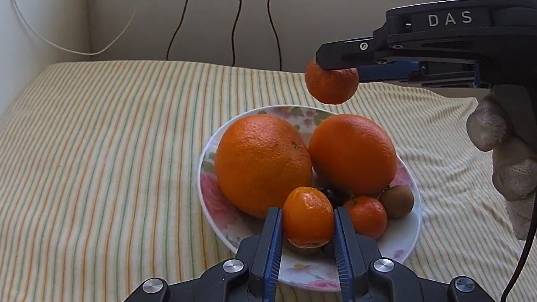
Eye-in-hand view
Where would you grab the striped cloth at pixel x=82, y=205, its right or left side, to pull it out toward the nearest side edge of the image?
=> Left.
To drag the striped cloth at pixel x=82, y=205 toward the centre of the photo, which way should it be pulled, right or left?
=> Right.
